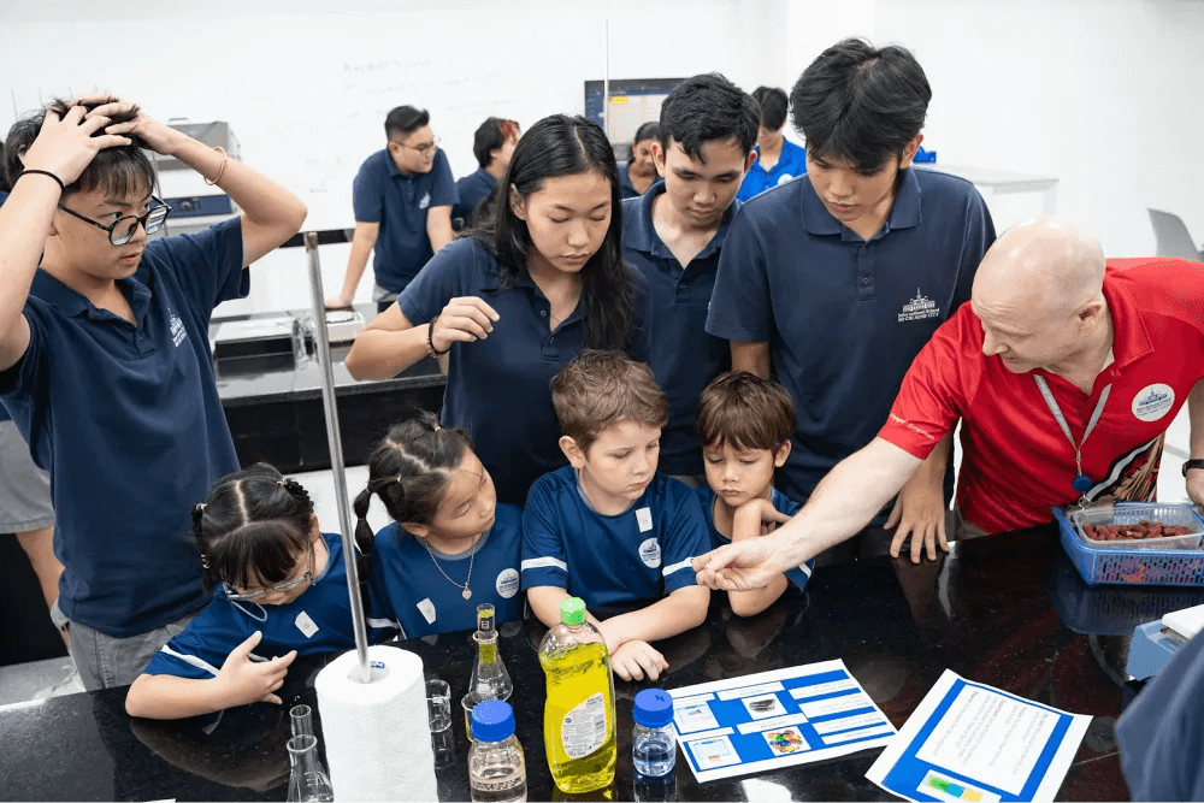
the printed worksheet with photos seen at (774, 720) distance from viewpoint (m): 1.58
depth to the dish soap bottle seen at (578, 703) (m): 1.43
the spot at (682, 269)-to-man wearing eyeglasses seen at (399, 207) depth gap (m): 2.27
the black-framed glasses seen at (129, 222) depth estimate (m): 1.78
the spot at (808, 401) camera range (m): 2.20
